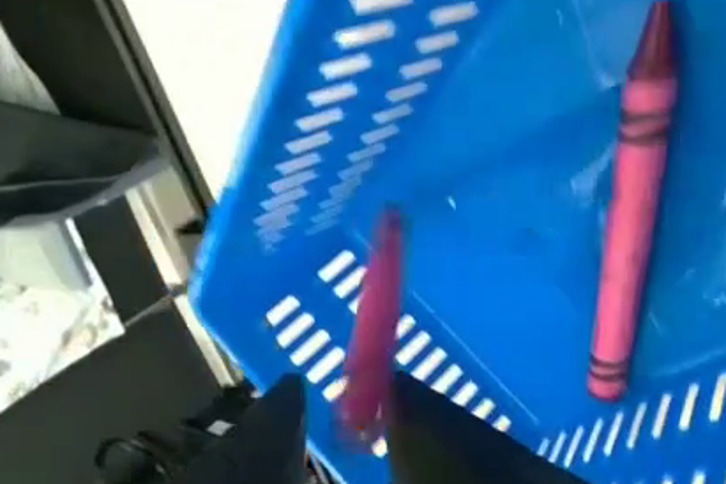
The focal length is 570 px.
<question>Splitting the photo into two halves along a vertical line through the gripper, is the pink crayon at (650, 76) found in the right or left part?</question>
<answer>right</answer>
<question>If you push the pink crayon sideways from its right side, as seen from the camera, does it move toward the gripper or away from the gripper?</question>
<answer>toward the gripper</answer>
